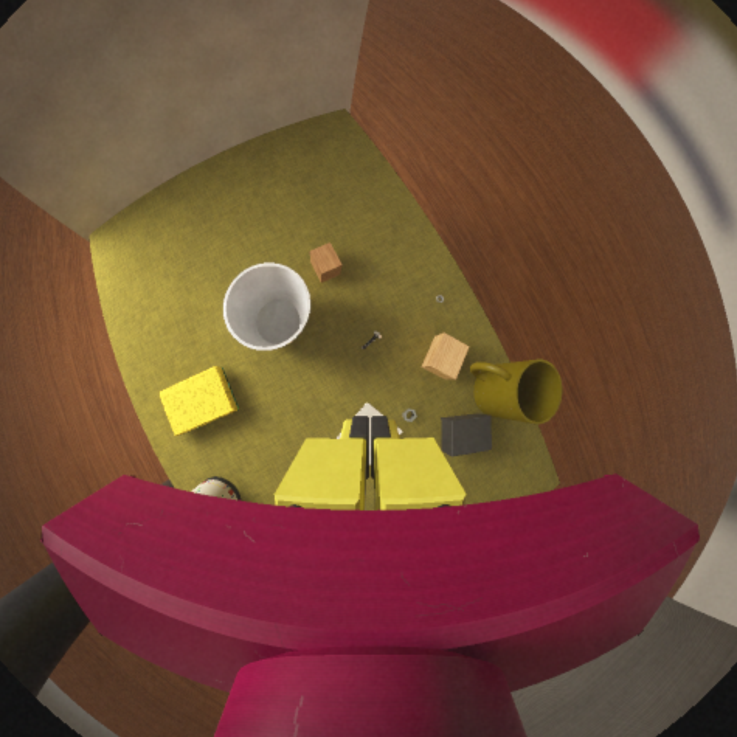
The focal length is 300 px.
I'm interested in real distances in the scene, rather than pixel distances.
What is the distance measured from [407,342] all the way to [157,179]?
19.06 inches

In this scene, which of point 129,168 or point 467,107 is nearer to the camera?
point 129,168

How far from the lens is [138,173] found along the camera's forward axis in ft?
0.983

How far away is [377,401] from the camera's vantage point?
0.394 meters

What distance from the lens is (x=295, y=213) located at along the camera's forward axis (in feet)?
1.269

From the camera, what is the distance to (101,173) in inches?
9.72

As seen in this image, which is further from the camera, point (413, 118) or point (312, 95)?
point (413, 118)

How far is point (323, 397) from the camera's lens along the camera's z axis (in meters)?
0.384

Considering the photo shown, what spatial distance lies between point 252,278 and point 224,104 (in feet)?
0.953

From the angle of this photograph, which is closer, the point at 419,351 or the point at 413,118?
the point at 419,351

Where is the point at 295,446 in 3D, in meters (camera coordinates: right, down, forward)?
(-0.094, 0.101, 0.376)

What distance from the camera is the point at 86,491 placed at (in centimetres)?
90.1

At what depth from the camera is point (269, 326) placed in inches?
14.68

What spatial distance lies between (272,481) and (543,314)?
4.488 feet

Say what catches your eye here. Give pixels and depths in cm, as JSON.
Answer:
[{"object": "mug", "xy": [531, 393], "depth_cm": 38.5}, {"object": "block", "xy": [446, 357], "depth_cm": 37.4}, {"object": "sponge", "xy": [199, 401], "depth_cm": 33.5}, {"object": "cup", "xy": [266, 306], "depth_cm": 37.3}, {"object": "box", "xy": [466, 433], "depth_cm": 37.3}]

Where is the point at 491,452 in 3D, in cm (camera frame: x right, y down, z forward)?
(18.2, 12.8, 41.6)

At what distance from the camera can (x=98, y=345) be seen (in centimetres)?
94.8

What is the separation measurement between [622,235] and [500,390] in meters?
2.146
